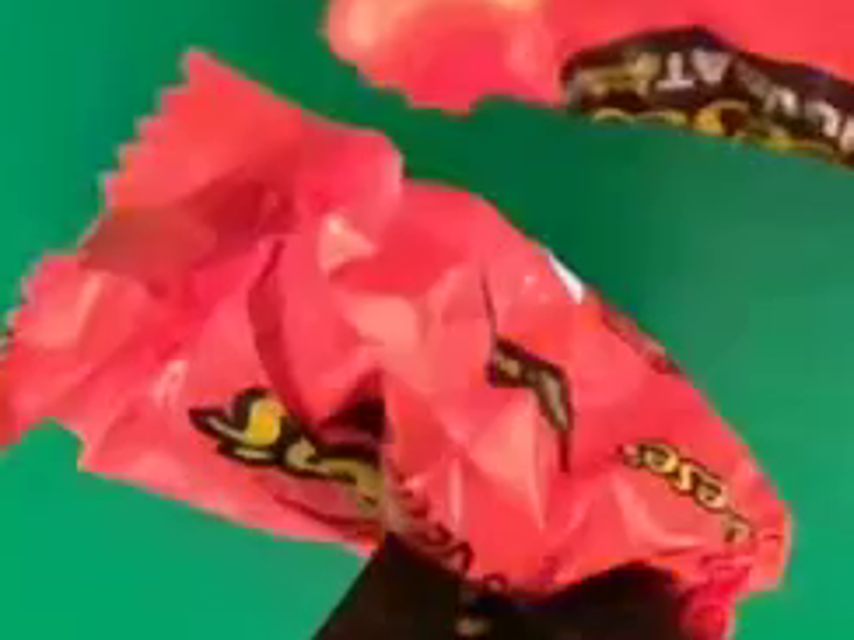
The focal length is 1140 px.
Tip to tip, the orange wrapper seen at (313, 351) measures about 56 millimetres.
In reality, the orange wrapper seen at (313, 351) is 30 millimetres wide.
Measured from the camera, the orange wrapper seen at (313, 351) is 87 millimetres away.
